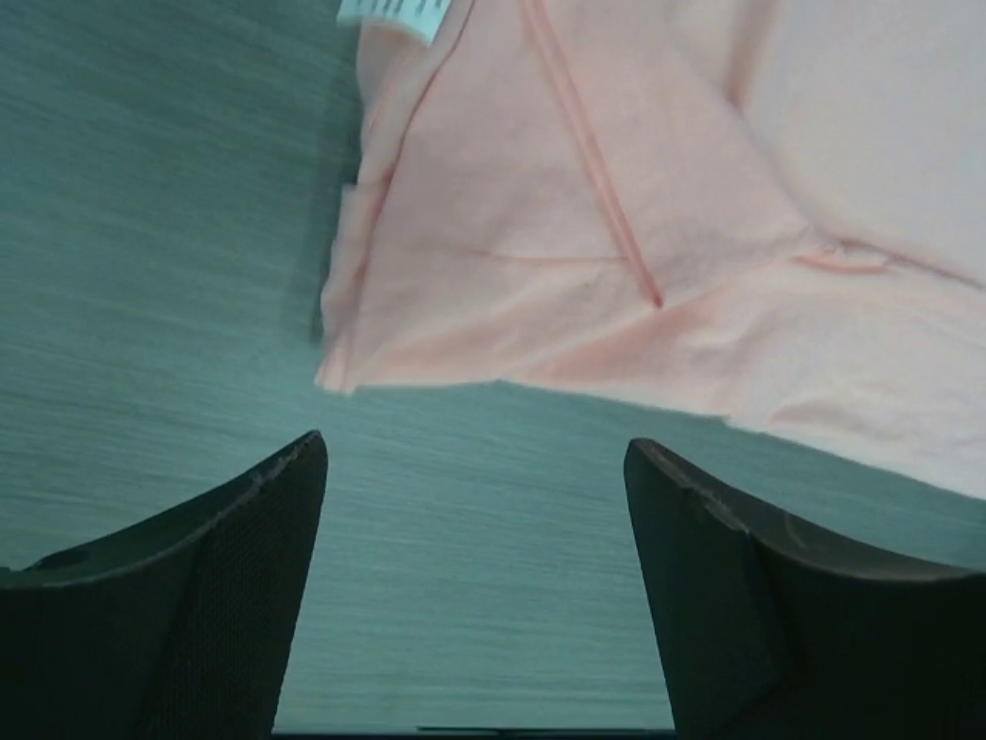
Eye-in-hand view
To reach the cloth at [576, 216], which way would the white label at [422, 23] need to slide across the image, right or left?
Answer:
right
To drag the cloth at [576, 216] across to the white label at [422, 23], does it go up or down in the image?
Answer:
up
